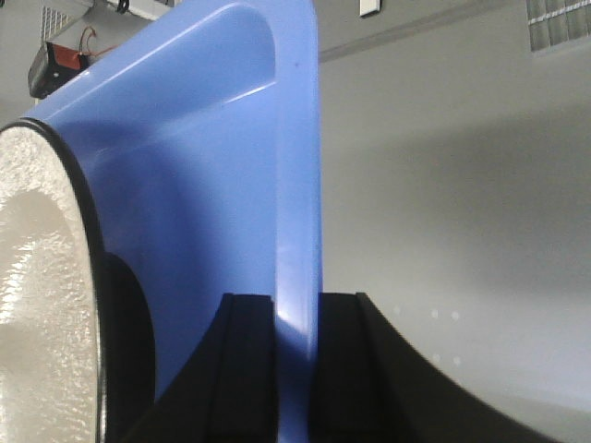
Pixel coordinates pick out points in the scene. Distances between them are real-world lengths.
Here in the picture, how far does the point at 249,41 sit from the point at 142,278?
0.438 ft

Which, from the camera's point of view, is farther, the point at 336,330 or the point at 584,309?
the point at 584,309

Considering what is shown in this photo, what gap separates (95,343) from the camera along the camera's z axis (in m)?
0.127

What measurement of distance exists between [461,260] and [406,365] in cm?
98.9

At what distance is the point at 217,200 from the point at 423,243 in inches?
36.00

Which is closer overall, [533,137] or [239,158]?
[239,158]

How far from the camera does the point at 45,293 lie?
0.214 m

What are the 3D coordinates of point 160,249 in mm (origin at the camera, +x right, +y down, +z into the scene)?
(-63, 19, 216)

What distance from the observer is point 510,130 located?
3.349ft

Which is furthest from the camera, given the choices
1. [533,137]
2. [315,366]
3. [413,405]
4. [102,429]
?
[533,137]

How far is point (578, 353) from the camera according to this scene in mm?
1036

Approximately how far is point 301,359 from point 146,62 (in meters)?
0.136

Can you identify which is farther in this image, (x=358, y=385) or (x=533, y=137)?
(x=533, y=137)

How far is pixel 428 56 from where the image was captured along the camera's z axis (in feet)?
4.342

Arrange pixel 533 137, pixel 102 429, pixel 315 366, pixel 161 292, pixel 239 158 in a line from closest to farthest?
pixel 315 366 → pixel 102 429 → pixel 239 158 → pixel 161 292 → pixel 533 137

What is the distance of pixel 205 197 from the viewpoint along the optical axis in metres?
0.196

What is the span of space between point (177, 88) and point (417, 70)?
1.400 metres

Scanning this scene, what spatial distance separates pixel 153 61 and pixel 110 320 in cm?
10.0

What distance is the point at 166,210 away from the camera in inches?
8.43

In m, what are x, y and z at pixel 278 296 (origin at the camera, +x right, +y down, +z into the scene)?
(-0.003, 0.019, 0.101)

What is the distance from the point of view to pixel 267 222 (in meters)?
0.170

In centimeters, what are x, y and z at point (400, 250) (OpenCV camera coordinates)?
(24.9, 9.9, 107.5)

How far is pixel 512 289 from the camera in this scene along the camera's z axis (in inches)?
37.28
